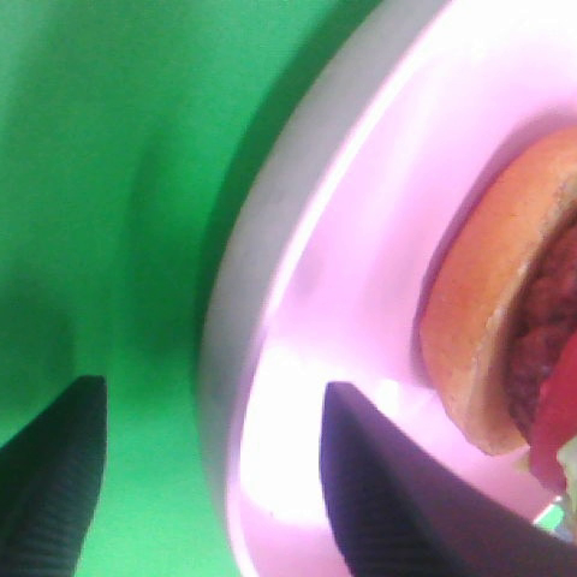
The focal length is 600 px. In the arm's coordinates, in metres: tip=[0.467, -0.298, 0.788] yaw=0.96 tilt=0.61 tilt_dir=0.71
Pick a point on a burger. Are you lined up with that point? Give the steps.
Burger: at (513, 319)
Spot straight below the gripper: (164, 363)
Offset right in the picture ~ 0.080 m
Offset up in the picture ~ 0.003 m
Picture right, in the arm's axes = (cos(yaw), sin(yaw)) = (cos(0.96), sin(0.96)) = (0.574, 0.819)
Picture up, in the arm's axes = (-sin(yaw), cos(yaw)) = (-0.819, 0.574)
Move = offset right * picture right + offset up * picture up = 0.080 * (0.574, 0.819) + 0.003 * (-0.819, 0.574) = (0.043, 0.067) m
Target = tip + move = (0.467, -0.298) + (0.043, 0.067) = (0.510, -0.231) m
Distance to move = sqrt(0.043**2 + 0.067**2) = 0.080 m
Lined up (within 0.02 m)? 0.080 >= 0.02, so no
